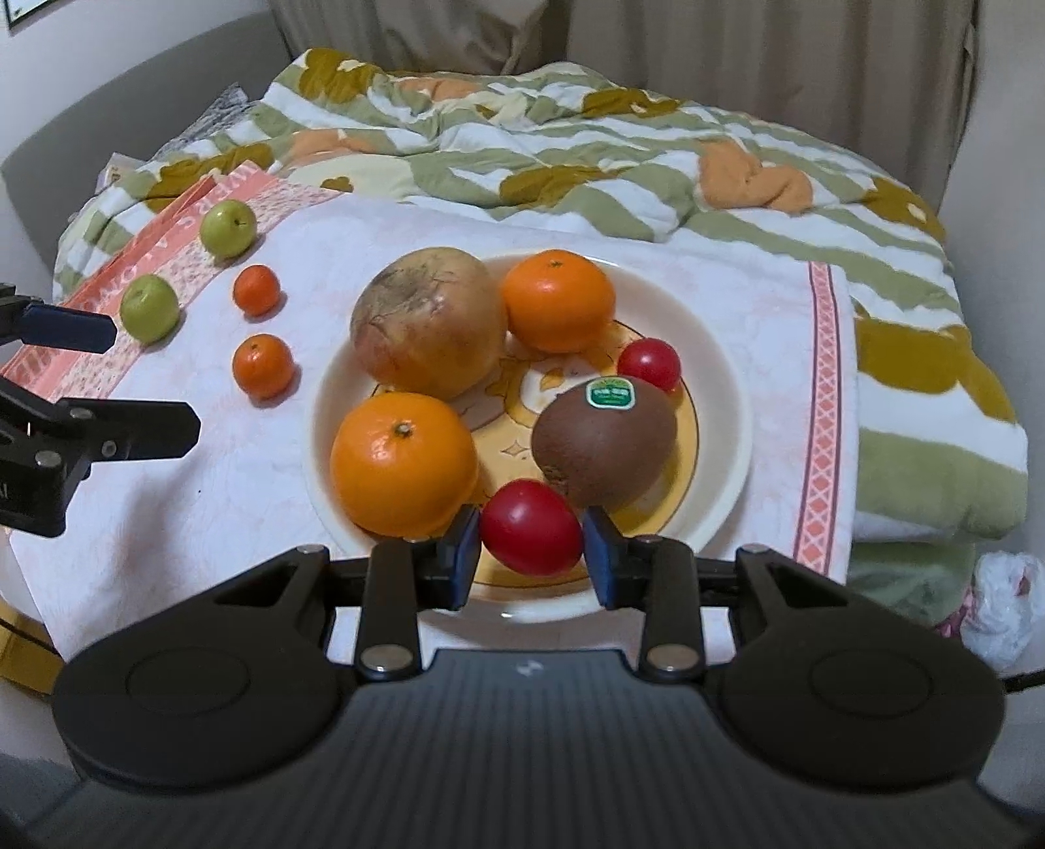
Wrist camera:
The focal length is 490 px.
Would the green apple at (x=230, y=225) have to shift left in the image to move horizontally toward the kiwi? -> no
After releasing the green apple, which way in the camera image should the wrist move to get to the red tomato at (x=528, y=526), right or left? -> right
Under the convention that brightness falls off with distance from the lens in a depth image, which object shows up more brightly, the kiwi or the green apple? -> the kiwi
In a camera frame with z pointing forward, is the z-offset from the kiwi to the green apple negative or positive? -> positive
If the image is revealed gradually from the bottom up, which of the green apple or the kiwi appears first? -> the kiwi
